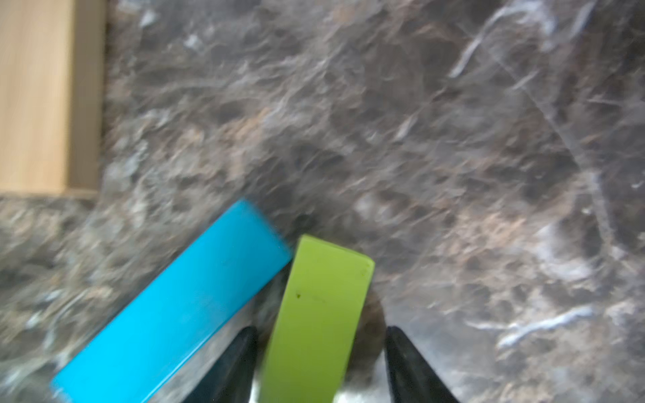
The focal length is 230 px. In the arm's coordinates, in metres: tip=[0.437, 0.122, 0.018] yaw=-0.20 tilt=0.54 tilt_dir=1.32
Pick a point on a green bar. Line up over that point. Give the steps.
Green bar: at (320, 307)
Spot straight below the gripper: (320, 336)
Error right in the image ~ 0.000 m
Error up in the image ~ 0.015 m
Image right, in the arm's axes = (cos(yaw), sin(yaw)) = (cos(-0.20), sin(-0.20)) = (0.980, -0.199)
Image up, in the arm's axes = (-sin(yaw), cos(yaw)) = (0.199, 0.980)
Move = error right * image right + error up * image up = 0.000 * (0.980, -0.199) + 0.015 * (0.199, 0.980) = (0.003, 0.015) m
New position = tip + move = (0.437, 0.122) + (0.003, 0.015) = (0.440, 0.137) m
Length of the move = sqrt(0.003**2 + 0.015**2) = 0.015 m
Lined up to begin with (within 0.02 m)? 0.015 < 0.02, so yes
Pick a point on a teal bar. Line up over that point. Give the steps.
Teal bar: at (181, 307)
Spot straight below the gripper: (320, 336)
Error right in the image ~ -0.052 m
Error up in the image ~ 0.015 m
Image right, in the arm's axes = (cos(yaw), sin(yaw)) = (cos(-0.20), sin(-0.20)) = (0.980, -0.199)
Image up, in the arm's axes = (-sin(yaw), cos(yaw)) = (0.199, 0.980)
Move = error right * image right + error up * image up = -0.052 * (0.980, -0.199) + 0.015 * (0.199, 0.980) = (-0.048, 0.025) m
New position = tip + move = (0.437, 0.122) + (-0.048, 0.025) = (0.389, 0.147) m
Length of the move = sqrt((-0.048)**2 + 0.025**2) = 0.054 m
Lined up to begin with (within 0.02 m)? 0.054 >= 0.02, so no
